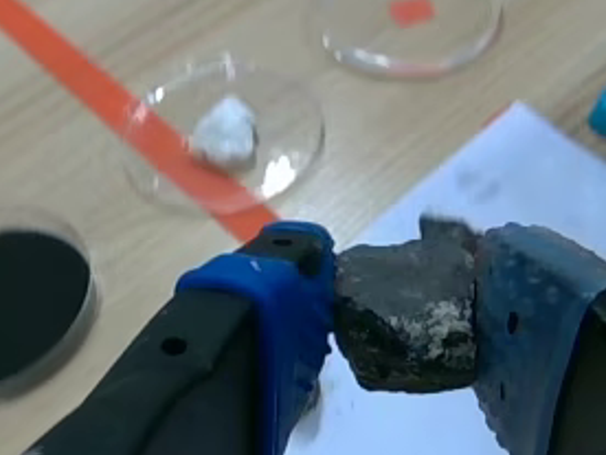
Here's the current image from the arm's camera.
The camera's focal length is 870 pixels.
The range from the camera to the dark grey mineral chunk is 142 millimetres.
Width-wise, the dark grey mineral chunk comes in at 23 millimetres.
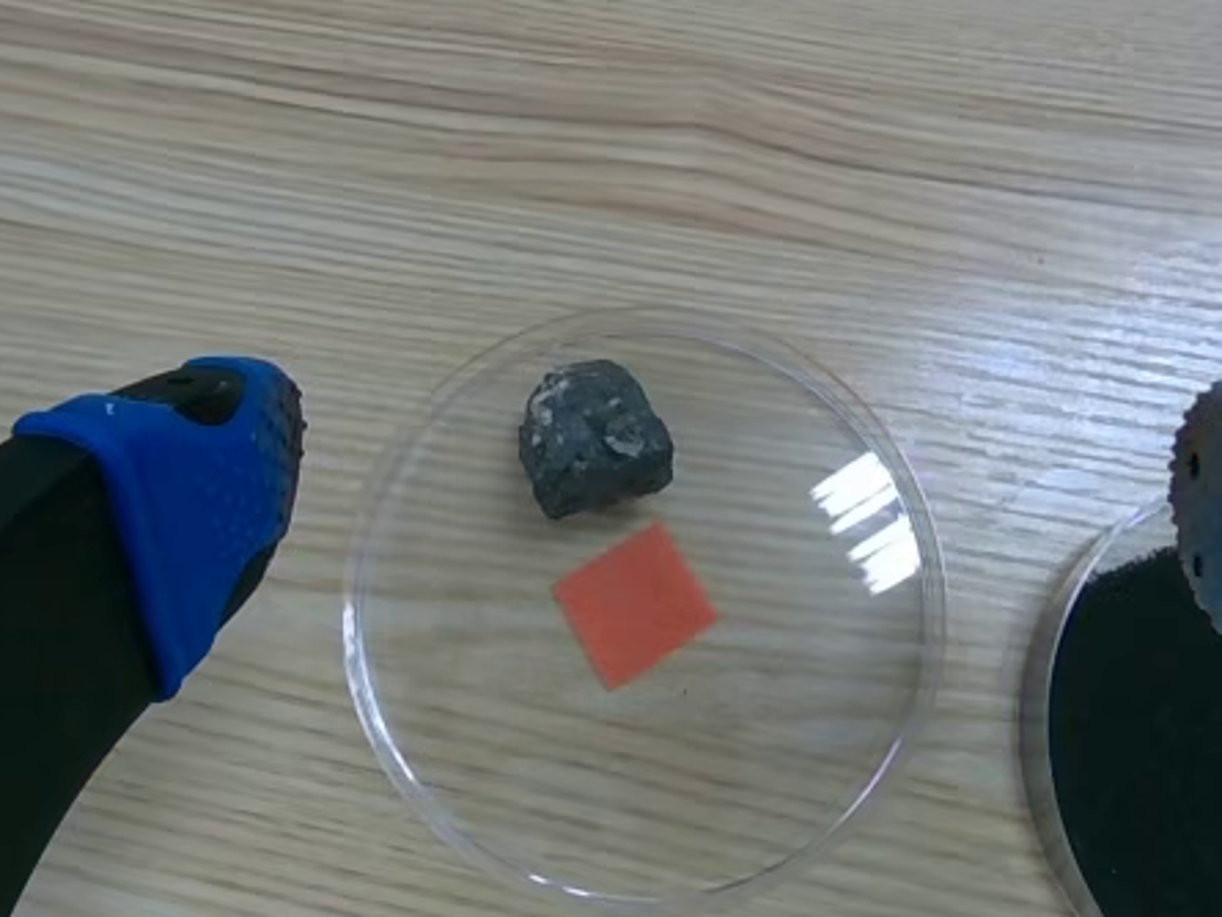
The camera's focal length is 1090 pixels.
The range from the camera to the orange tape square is 171 millimetres.
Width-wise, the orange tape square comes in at 21 millimetres.
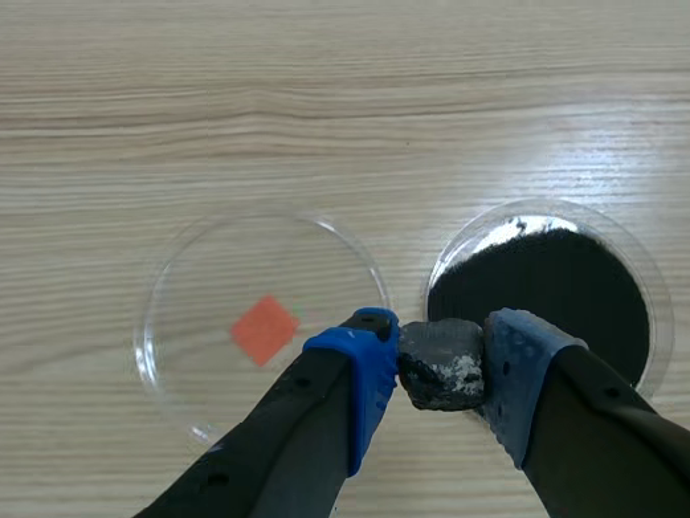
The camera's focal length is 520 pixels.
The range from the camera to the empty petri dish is 193 millimetres.
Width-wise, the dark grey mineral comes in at 25 millimetres.
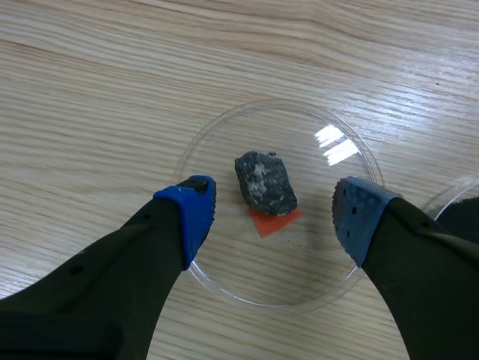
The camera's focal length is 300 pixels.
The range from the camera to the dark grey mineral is 119 millimetres.
